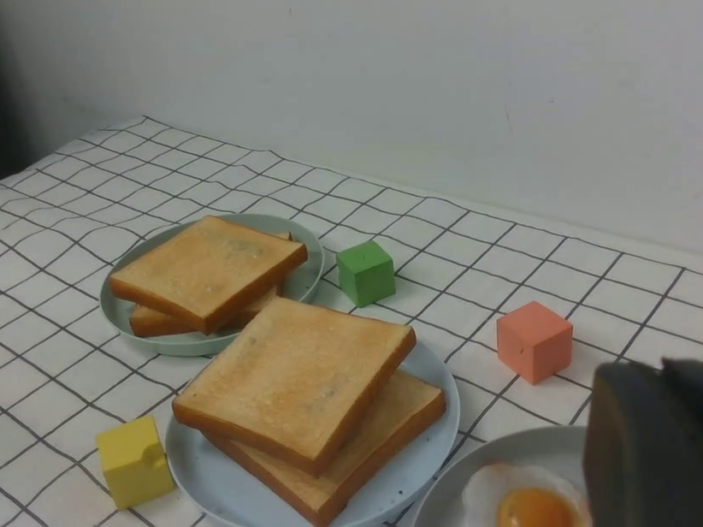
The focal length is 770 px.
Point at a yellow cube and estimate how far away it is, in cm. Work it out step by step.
Pixel: (130, 447)
Opposite edges: (104, 472), (164, 452)
Span in pixels = √((164 - 104)² + (472 - 452)²) = 63 px
Real span ≈ 3.5 cm
Distance = focal length × real span / span in pixels = 770 × 3.5 / 63 = 42.8 cm
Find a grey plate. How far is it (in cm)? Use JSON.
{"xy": [548, 447], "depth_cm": 45.6}
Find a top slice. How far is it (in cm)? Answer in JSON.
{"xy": [281, 395], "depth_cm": 47.0}
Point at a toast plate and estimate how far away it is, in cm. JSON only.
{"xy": [228, 494], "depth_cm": 46.7}
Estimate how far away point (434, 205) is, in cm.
72.8
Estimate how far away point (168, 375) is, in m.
0.566
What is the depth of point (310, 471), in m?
0.429
